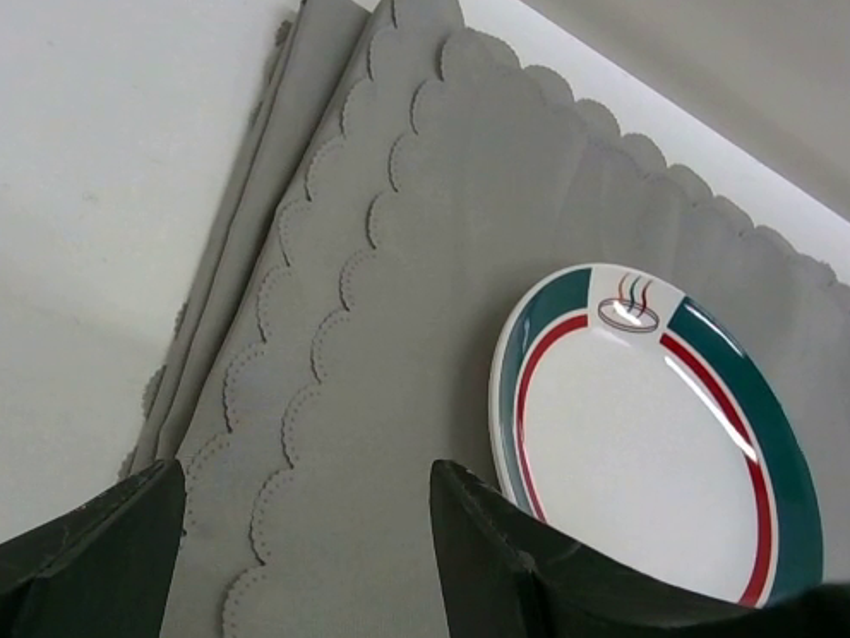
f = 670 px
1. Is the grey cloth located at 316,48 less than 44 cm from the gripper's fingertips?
Yes
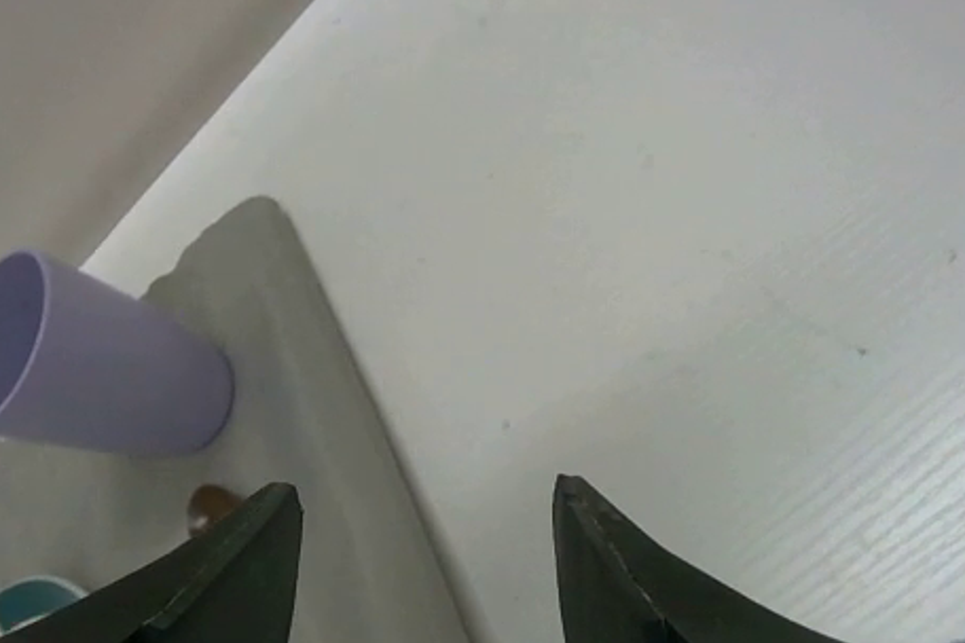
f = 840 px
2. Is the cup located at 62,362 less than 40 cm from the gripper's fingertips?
Yes
